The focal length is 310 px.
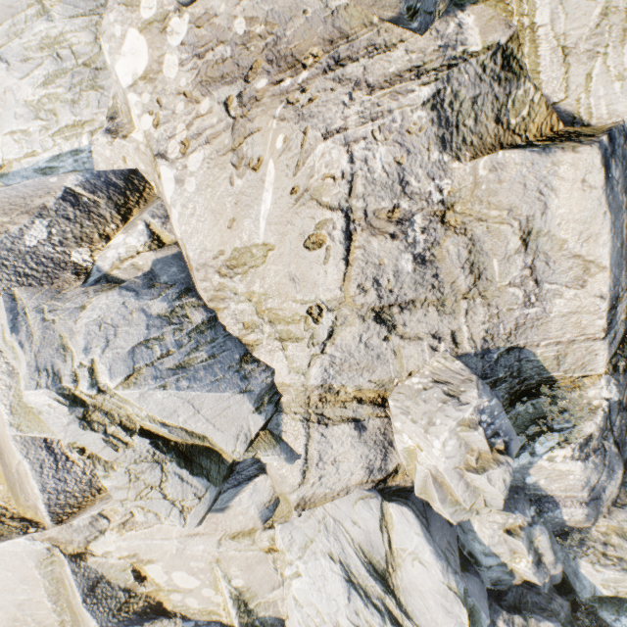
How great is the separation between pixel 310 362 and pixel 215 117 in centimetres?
554

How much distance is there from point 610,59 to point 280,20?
5.87m

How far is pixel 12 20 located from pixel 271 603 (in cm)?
1977

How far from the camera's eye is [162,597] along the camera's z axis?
9.04 metres

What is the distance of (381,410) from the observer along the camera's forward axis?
25.3 feet

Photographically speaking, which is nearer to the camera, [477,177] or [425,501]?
[477,177]

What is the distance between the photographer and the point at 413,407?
7035 mm

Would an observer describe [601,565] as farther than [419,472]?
Yes

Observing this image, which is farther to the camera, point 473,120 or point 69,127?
point 69,127

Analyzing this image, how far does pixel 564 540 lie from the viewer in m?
9.37

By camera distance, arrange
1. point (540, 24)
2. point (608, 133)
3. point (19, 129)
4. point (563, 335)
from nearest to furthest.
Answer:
1. point (540, 24)
2. point (608, 133)
3. point (563, 335)
4. point (19, 129)

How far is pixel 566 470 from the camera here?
8195mm

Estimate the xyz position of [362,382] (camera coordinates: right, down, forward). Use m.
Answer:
(1.15, 1.61, 7.32)

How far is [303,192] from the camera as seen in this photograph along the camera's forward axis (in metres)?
6.25

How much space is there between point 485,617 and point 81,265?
528 inches

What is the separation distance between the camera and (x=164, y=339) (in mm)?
6820

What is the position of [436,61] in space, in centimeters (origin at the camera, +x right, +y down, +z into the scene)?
(229, -470, 584)

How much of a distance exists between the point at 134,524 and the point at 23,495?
9.58ft

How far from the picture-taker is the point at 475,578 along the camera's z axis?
27.9ft

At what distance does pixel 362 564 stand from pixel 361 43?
11.8 metres

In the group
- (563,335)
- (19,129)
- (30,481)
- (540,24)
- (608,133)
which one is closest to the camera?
(540,24)

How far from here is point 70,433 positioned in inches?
254

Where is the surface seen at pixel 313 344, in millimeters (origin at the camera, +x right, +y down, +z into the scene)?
(11, 680, 6910)
